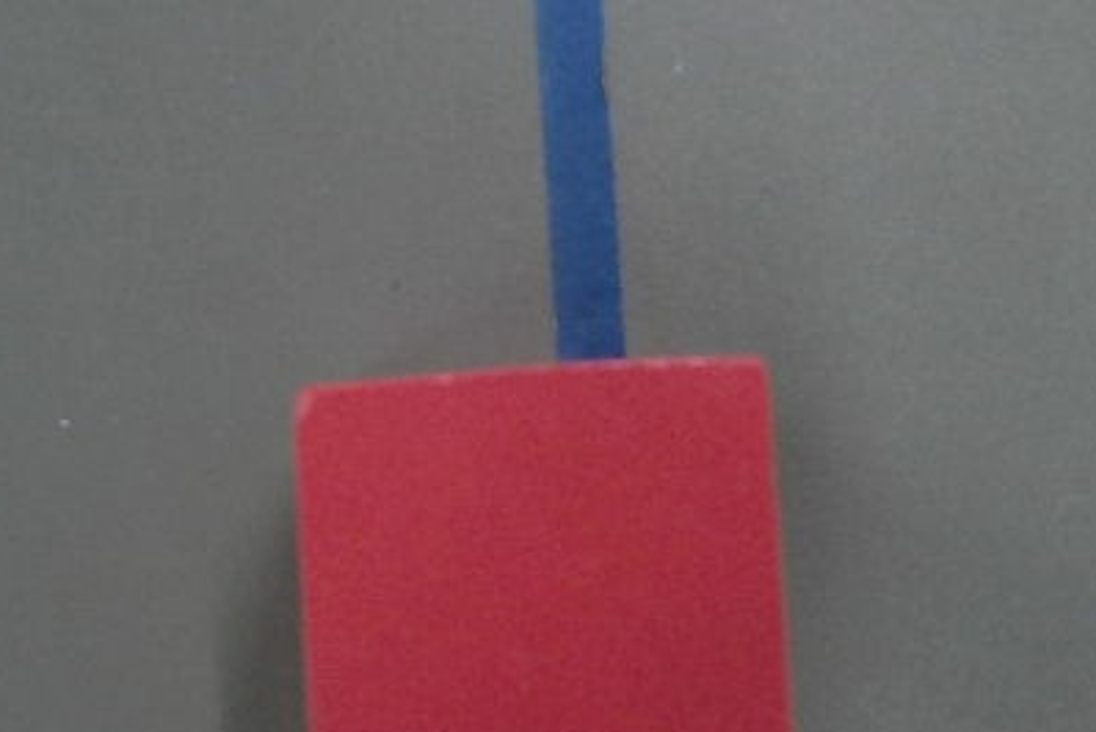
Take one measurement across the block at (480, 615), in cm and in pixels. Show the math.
True span ≈ 5.0 cm
Endpoints: (304, 627), (781, 595)
Span in the image = sqrt((781 - 304)^2 + (627 - 595)^2) = 478 px
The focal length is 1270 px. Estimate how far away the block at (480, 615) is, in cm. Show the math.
Depth = focal length * true span / span in the image = 1270 * 5.0 / 478 = 13.3 cm
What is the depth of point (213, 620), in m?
0.182
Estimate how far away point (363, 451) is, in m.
0.134
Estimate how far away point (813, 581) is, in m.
0.181
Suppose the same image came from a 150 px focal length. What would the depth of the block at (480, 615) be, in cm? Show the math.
Depth = focal length * true span / span in the image = 150 * 5.0 / 478 = 1.6 cm
